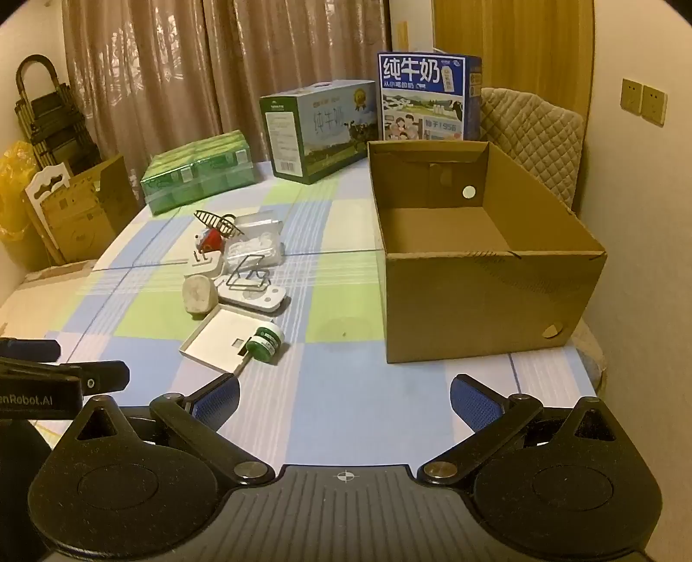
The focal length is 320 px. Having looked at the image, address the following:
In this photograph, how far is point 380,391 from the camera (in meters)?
0.294

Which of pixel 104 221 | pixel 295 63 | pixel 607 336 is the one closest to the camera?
pixel 607 336

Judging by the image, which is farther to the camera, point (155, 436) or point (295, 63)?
point (295, 63)

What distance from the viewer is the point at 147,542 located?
32mm

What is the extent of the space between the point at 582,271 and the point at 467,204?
338 millimetres

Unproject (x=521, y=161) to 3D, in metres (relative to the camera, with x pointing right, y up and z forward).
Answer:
(0.461, 0.364, 0.710)

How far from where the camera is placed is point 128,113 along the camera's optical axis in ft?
4.201

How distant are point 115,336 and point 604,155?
1176mm

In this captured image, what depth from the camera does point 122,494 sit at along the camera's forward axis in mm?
40

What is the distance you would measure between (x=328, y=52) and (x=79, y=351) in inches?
58.71

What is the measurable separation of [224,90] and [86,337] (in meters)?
1.364

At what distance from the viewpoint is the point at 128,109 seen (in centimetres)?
126.7

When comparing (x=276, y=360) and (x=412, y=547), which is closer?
(x=412, y=547)

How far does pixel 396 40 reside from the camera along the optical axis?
104.4cm

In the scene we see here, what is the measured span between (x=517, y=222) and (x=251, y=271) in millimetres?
390

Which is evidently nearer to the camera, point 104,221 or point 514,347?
point 514,347

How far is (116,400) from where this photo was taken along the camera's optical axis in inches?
11.62

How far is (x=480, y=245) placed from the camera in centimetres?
45.2

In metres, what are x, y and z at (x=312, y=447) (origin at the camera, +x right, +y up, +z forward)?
(-0.030, -0.127, 0.257)

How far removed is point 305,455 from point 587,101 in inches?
42.33

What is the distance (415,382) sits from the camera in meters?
0.298

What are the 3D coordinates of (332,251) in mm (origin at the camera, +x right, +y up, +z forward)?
(-21, 70, 473)

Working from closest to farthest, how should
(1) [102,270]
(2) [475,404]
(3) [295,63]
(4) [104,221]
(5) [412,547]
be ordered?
1. (5) [412,547]
2. (2) [475,404]
3. (1) [102,270]
4. (4) [104,221]
5. (3) [295,63]
